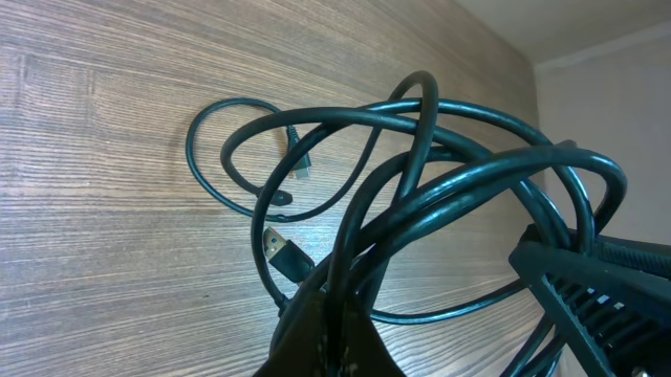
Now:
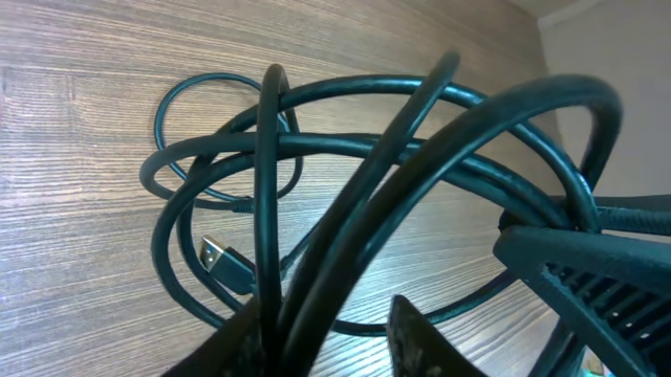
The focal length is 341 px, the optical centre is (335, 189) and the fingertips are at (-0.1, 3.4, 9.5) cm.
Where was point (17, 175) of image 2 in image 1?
[26, 164]
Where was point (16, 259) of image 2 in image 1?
[13, 249]
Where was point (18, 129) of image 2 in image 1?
[33, 117]
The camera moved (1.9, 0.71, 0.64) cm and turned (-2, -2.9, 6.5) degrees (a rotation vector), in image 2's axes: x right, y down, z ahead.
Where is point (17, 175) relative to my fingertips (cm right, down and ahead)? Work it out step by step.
Same point in image 1: (26, 164)
Lens distortion: small
Corrected for the turn = (26, 164) rotated by (2, 2.9, -6.5) degrees = (54, 186)
Parallax in x = 54 - 17 = 37 px
Pixels from centre = 54 - 335 = -281 px
Depth = (focal length * move right - pixels from centre * move ahead) / parallax = (341 * 1.9 - (-281) * 0.64) / 37 = (647.9 - (-179.84)) / 37 = 827.74 / 37 = 22.4 cm
Right of the camera ≈ -21.2 cm
Down from the camera ≈ -0.9 cm
Offset = (right, down, depth) - fingertips = (-21.2, -0.9, 22.4) - (-0.1, 3.4, 9.5) = (-21.1, -4.3, 12.9) cm
Between the fingers? no
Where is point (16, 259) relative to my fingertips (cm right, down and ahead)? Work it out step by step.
Same point in image 1: (13, 249)
Lens distortion: small
Corrected for the turn = (13, 249) rotated by (2, 2.9, -6.5) degrees = (54, 268)
Parallax in x = 54 - 16 = 38 px
Pixels from centre = 54 - 335 = -281 px
Depth = (focal length * move right - pixels from centre * move ahead) / parallax = (341 * 1.9 - (-281) * 0.64) / 38 = (647.9 - (-179.84)) / 38 = 827.74 / 38 = 21.8 cm
Right of the camera ≈ -20.7 cm
Down from the camera ≈ 4.5 cm
Offset = (right, down, depth) - fingertips = (-20.7, 4.5, 21.8) - (-0.1, 3.4, 9.5) = (-20.6, 1.1, 12.3) cm
Between the fingers? no
